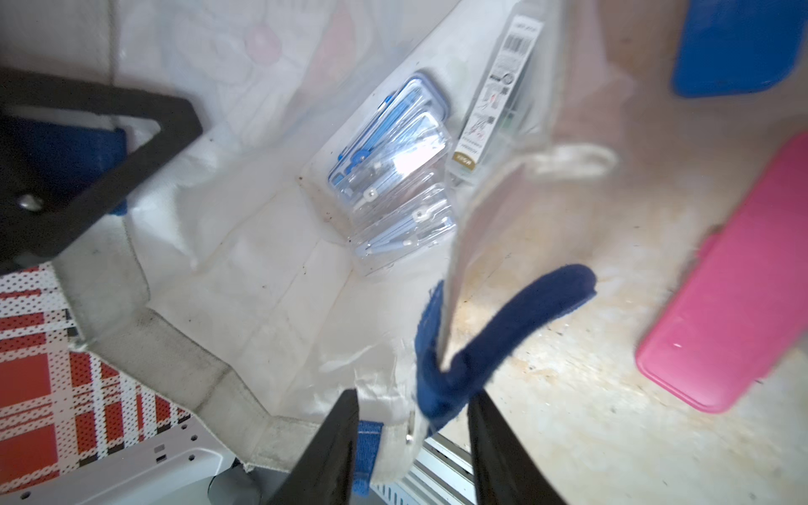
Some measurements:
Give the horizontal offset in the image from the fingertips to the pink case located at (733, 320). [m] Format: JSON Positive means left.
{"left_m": -0.203}
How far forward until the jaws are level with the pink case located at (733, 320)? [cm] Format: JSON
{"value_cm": 7.7}
